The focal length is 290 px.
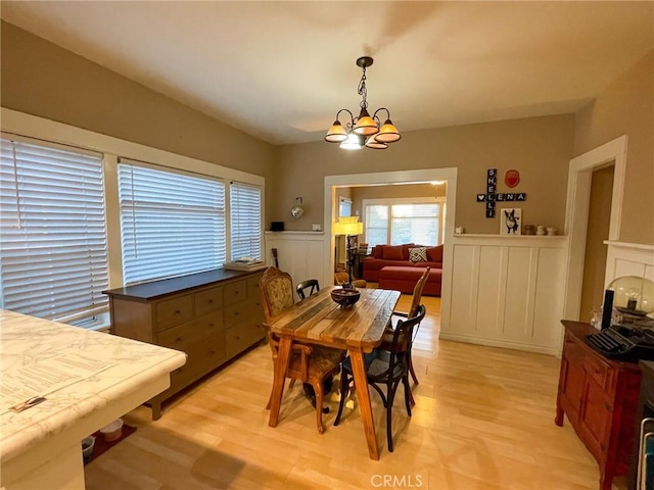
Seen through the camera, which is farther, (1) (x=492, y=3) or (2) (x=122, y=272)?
(2) (x=122, y=272)

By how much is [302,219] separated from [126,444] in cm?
310

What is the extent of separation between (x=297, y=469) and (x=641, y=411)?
1.69 metres

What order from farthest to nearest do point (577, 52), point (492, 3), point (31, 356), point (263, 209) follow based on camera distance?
1. point (263, 209)
2. point (577, 52)
3. point (492, 3)
4. point (31, 356)

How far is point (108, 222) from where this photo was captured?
2.33 m

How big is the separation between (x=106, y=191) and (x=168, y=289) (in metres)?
0.90

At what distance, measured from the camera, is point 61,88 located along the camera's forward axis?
2.02 metres

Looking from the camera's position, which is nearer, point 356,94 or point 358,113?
point 356,94

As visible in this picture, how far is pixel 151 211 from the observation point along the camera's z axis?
2689 millimetres

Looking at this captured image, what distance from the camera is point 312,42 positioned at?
6.23 ft

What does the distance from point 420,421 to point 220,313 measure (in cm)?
192

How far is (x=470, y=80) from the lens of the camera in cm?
239

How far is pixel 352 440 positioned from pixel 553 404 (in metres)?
1.69

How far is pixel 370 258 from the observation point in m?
7.04

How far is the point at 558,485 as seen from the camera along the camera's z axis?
5.37ft

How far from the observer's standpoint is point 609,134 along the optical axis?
7.98 feet

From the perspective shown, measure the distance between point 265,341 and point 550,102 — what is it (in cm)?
393

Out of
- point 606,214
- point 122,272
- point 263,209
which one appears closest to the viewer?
point 122,272

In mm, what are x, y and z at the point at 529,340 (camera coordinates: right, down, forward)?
(2302, 1084, 3332)

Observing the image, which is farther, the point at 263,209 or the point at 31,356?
the point at 263,209

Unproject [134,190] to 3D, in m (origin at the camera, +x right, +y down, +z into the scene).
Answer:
(-1.66, -0.47, 2.52)

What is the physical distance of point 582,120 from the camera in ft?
9.44

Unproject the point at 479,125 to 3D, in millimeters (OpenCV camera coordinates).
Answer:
(1761, -1384, 3385)
